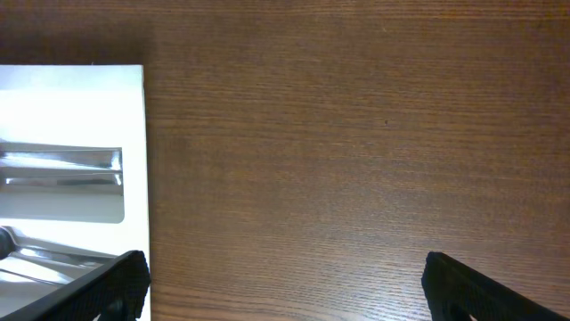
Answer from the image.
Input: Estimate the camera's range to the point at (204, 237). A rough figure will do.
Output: It's 10 in away.
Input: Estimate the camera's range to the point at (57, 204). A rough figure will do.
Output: It's 10 in away.
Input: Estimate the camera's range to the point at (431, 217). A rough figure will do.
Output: It's 10 in away.
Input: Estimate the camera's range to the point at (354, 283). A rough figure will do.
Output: It's 10 in away.
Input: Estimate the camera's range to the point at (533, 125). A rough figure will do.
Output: It's 9 in away.
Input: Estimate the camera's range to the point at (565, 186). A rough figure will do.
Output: It's 9 in away.
